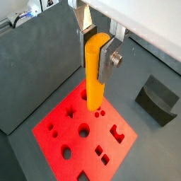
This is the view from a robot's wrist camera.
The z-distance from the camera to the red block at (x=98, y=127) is 345 millimeters.
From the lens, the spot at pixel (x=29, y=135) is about 379 millimeters away.
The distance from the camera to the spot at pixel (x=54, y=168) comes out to 297 millimeters.
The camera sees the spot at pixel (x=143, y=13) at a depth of 65 millimeters.
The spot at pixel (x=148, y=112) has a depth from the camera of 416 millimeters.
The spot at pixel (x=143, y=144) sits 374 millimeters from the camera.
